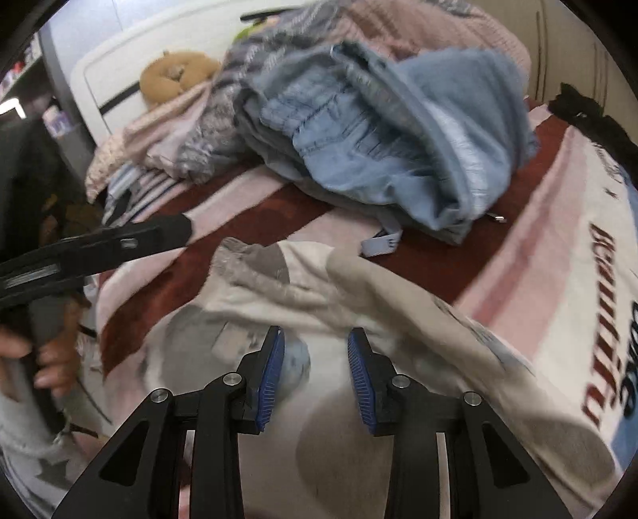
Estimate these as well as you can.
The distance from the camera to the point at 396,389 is 3 inches.
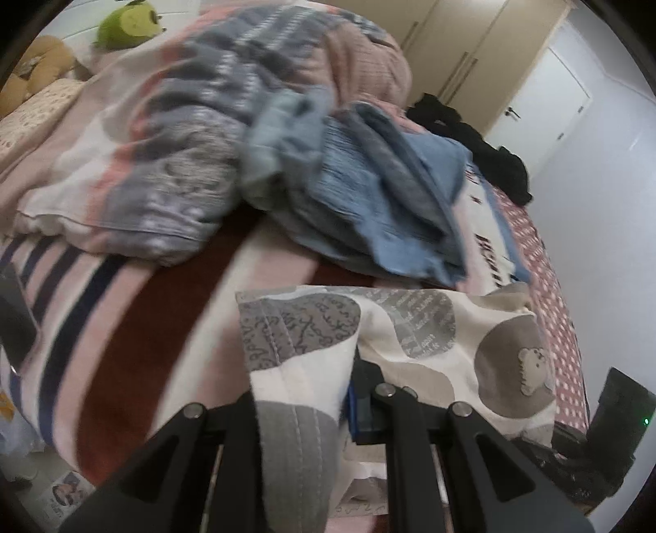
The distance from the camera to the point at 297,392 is 3 inches.
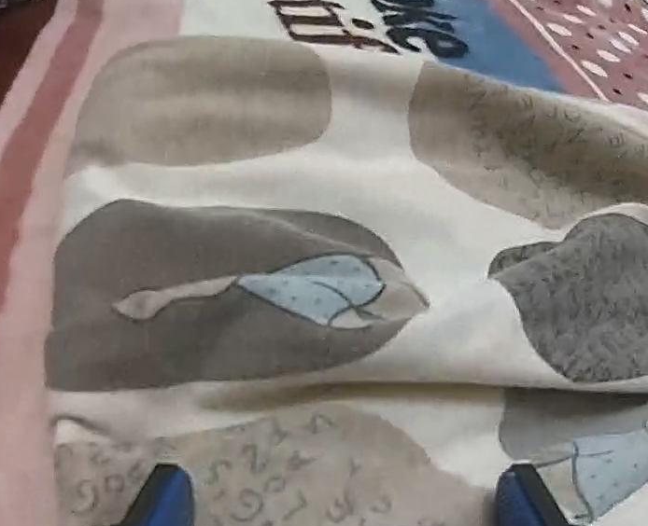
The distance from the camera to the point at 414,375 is 5 inches.
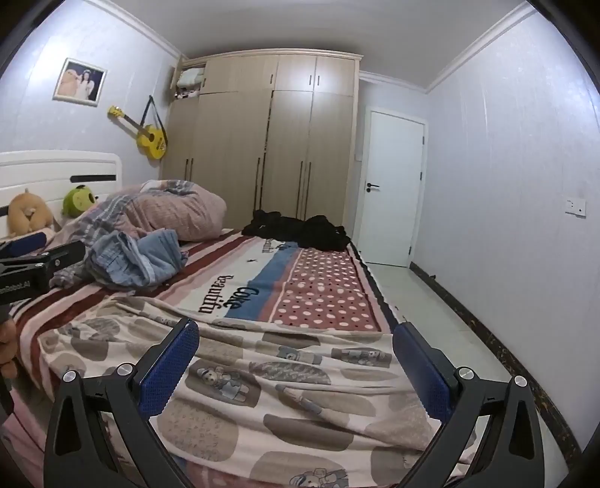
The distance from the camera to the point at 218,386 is 11 inches.
